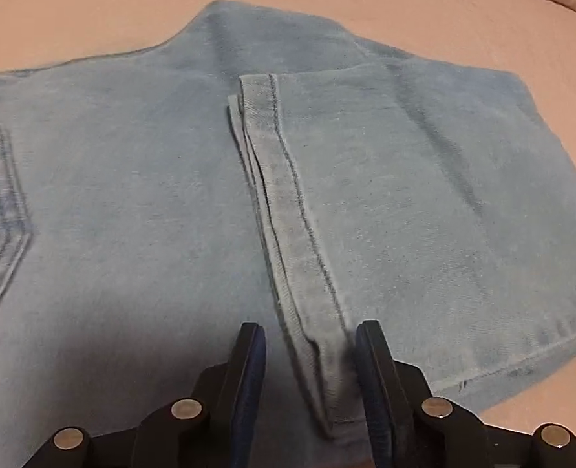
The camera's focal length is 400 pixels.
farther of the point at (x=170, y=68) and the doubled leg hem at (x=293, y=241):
The point at (x=170, y=68)
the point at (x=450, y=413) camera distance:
7.2 centimeters
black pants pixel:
No black pants in this image
